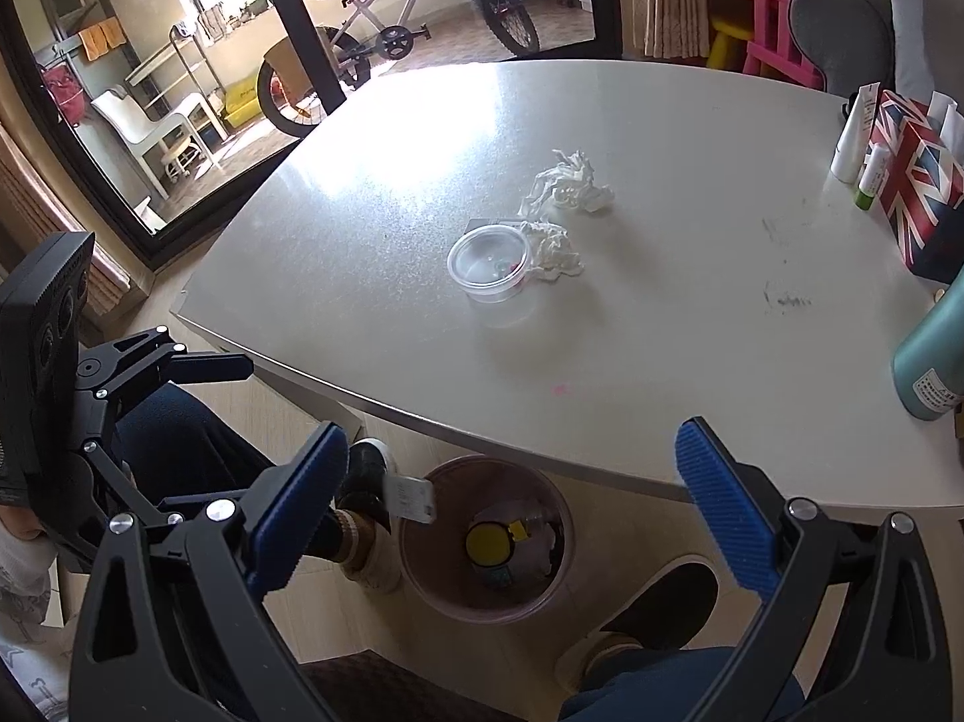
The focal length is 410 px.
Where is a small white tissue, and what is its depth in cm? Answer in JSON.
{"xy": [554, 258], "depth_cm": 28.2}
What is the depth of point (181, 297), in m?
0.40
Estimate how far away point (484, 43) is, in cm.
184.3
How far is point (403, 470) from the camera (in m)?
0.70
